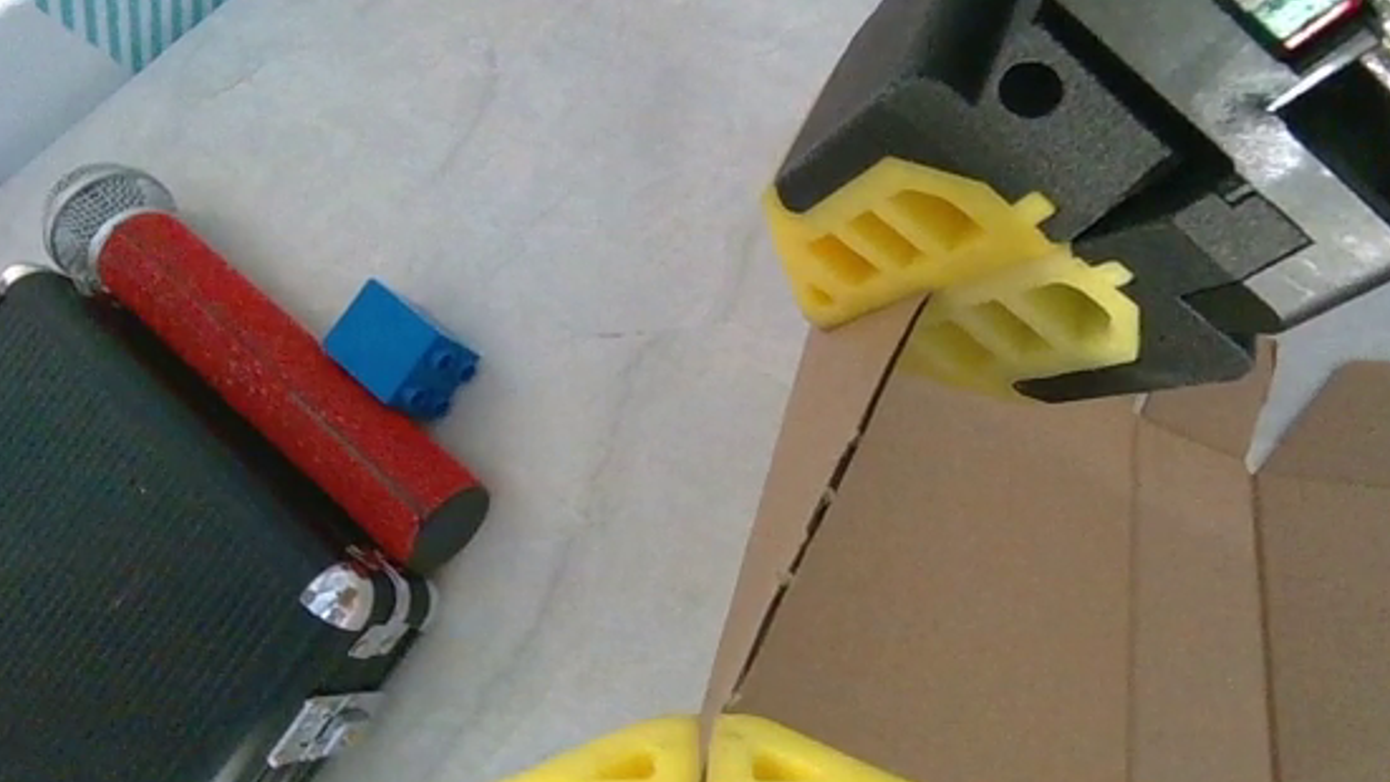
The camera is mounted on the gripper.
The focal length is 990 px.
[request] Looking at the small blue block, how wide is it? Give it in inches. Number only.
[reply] 1.3
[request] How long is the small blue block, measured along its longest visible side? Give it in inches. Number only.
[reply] 1.9
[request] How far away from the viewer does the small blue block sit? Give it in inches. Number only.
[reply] 13.9
